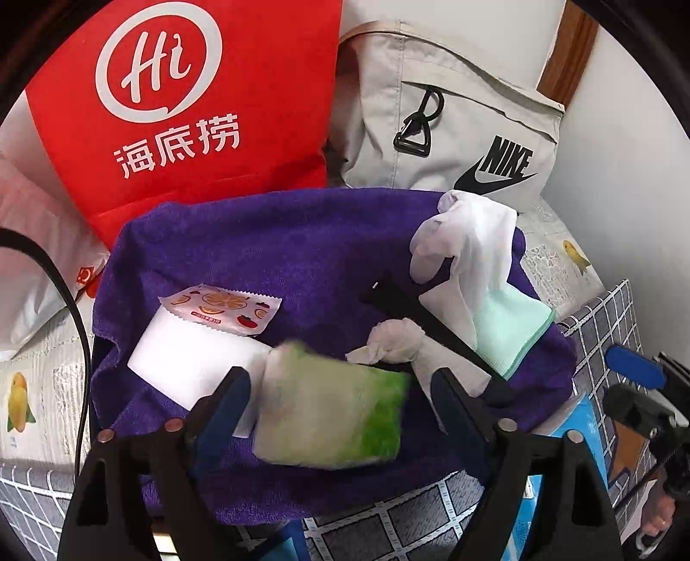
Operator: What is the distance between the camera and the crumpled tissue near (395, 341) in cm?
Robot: approximately 15 centimetres
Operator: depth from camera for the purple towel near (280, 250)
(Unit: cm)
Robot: approximately 20 centimetres
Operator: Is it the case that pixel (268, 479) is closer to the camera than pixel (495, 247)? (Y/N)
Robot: Y
